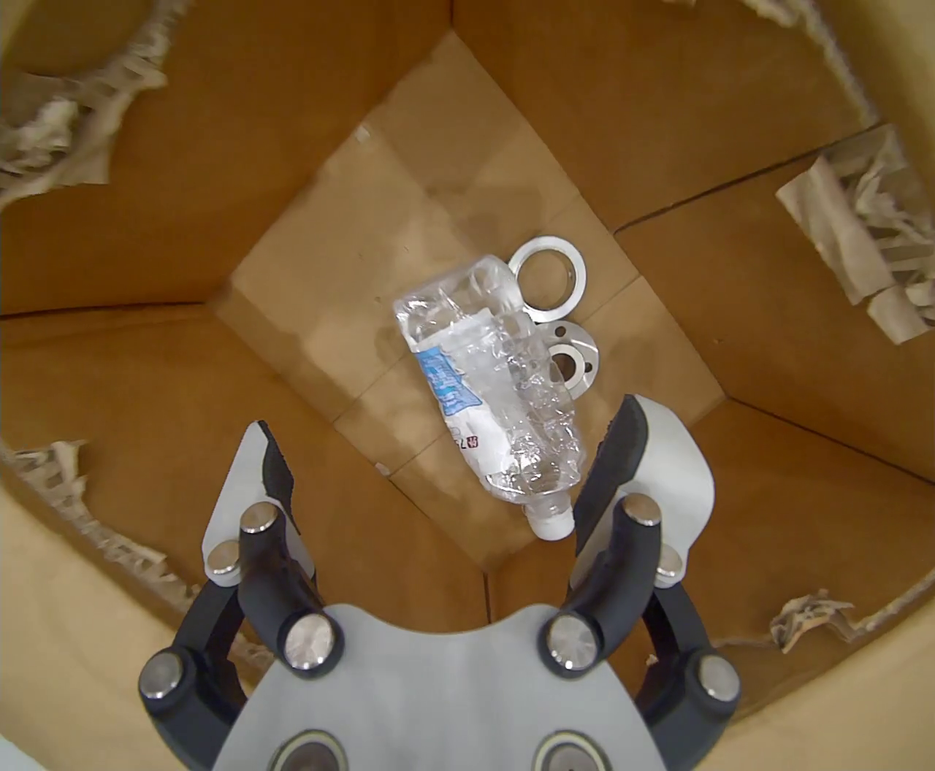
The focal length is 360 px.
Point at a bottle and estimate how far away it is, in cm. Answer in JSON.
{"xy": [491, 373], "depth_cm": 20.1}
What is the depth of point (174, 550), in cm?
12.1
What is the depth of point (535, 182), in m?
0.208
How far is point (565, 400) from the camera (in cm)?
21.5
